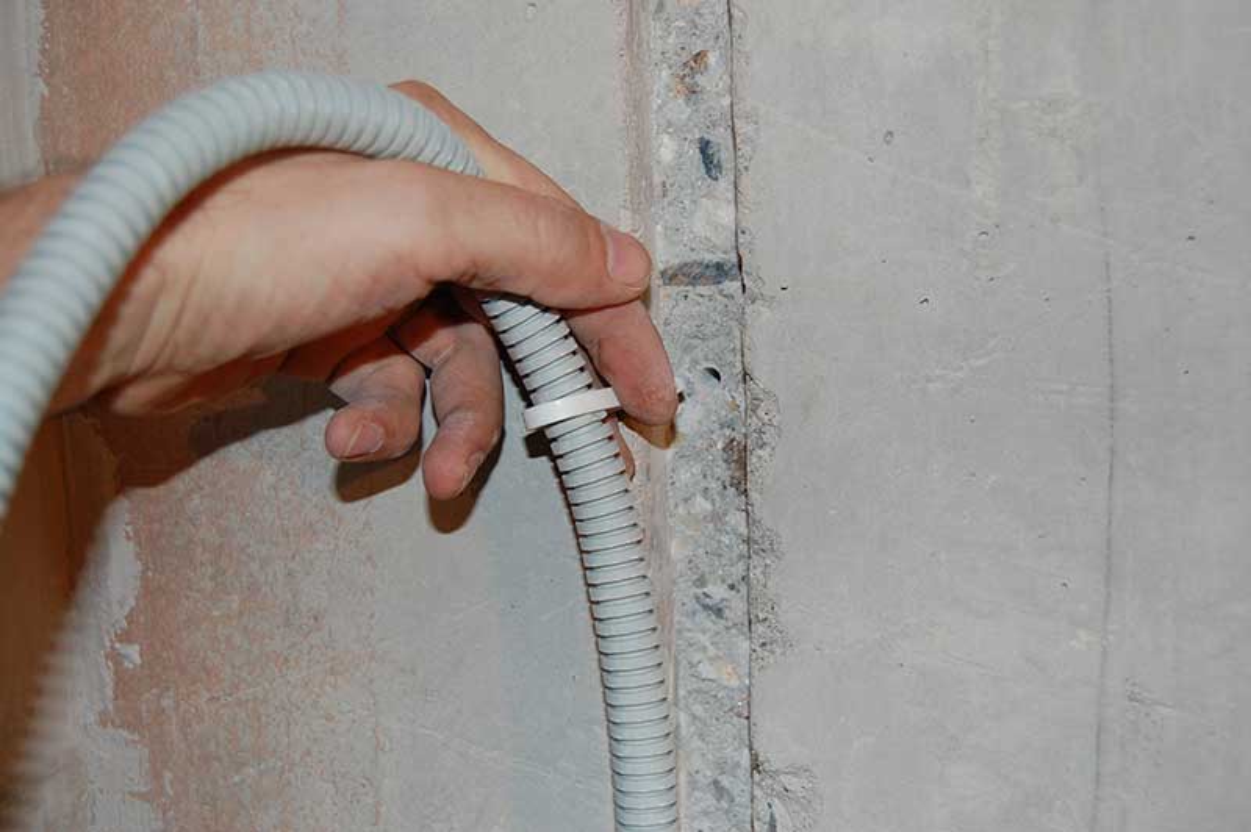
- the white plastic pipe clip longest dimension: 2.5 cm
